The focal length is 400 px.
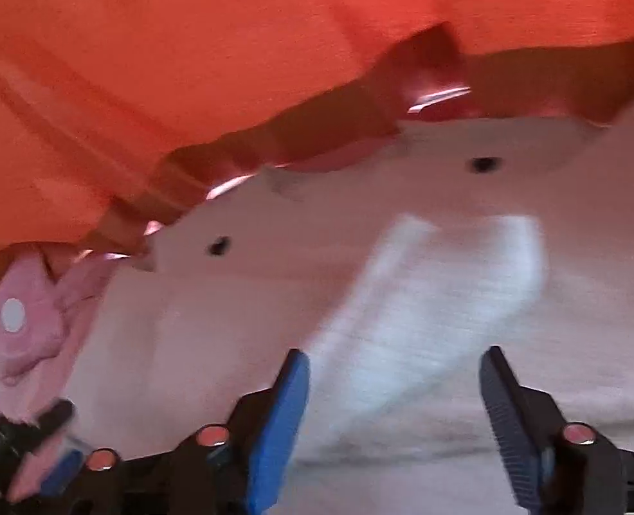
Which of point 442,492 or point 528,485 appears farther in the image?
point 442,492

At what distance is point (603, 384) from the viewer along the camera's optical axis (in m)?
0.12

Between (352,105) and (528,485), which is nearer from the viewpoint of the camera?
(528,485)

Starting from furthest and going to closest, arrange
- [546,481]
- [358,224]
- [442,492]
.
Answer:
1. [358,224]
2. [442,492]
3. [546,481]

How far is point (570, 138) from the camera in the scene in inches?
8.37

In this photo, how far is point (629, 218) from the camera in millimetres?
151

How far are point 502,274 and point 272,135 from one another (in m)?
0.25

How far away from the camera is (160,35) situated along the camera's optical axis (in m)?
0.27

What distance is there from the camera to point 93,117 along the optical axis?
0.32 metres

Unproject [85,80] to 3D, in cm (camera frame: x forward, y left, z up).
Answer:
(29.2, 22.1, 15.7)

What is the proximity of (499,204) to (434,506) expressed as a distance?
171mm

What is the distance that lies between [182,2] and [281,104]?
12.2cm

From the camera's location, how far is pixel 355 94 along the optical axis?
28.6cm

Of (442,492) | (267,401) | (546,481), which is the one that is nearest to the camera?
(546,481)

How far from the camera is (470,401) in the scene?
0.15m

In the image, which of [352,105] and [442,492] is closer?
[442,492]

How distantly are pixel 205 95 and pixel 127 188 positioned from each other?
0.501 ft

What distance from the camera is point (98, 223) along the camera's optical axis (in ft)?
1.39

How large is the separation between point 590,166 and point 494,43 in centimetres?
9.7

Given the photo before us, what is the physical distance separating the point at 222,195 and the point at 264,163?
54mm

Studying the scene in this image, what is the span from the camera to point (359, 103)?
29.2 centimetres

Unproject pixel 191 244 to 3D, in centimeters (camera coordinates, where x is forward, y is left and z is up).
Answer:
(36.9, 12.2, 1.2)

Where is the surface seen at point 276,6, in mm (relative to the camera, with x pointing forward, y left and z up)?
(240, 37, 176)
